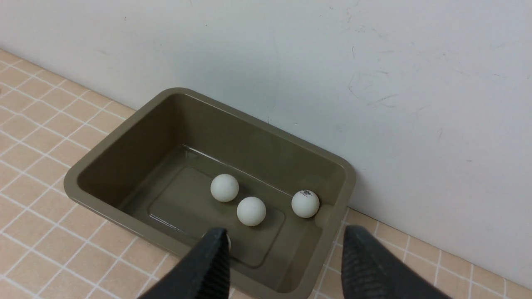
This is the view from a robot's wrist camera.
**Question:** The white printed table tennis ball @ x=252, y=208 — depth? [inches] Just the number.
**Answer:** 19.8

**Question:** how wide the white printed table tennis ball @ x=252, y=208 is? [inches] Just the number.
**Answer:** 1.5

